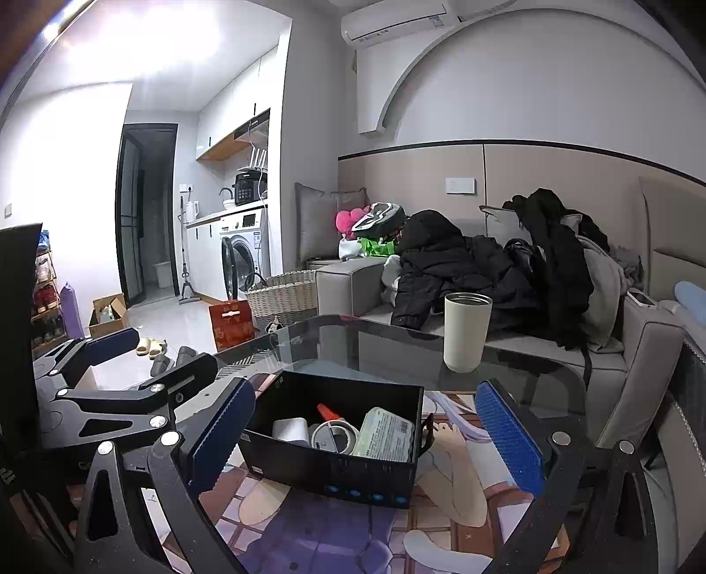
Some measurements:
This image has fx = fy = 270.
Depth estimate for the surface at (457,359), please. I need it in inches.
17.7 in
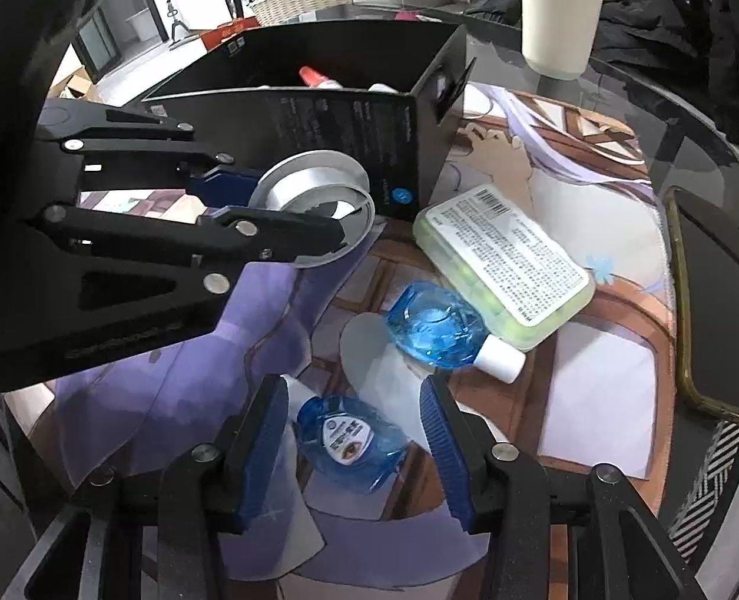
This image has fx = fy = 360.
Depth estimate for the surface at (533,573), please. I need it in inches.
1.8 in
